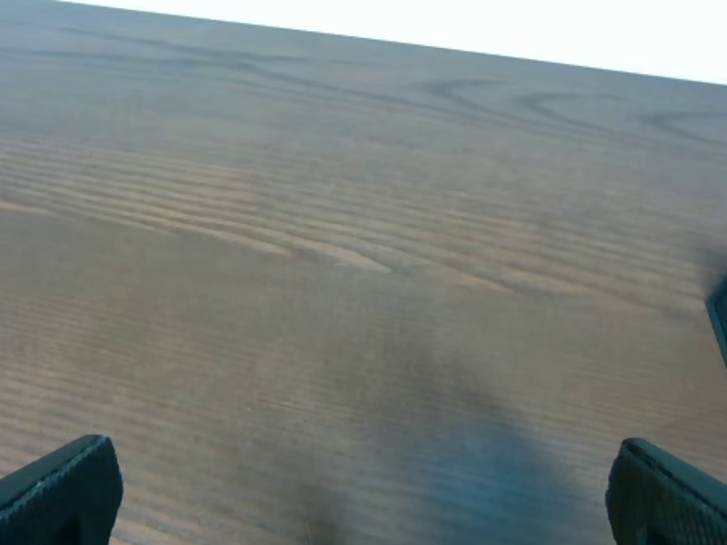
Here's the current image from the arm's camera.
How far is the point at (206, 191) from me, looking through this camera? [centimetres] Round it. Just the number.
37
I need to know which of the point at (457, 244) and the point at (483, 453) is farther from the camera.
point at (457, 244)
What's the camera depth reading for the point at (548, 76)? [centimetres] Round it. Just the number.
53
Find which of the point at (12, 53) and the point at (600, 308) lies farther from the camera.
point at (12, 53)
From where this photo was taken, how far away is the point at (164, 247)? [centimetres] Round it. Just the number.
33
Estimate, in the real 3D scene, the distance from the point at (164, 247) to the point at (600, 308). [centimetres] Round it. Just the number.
26
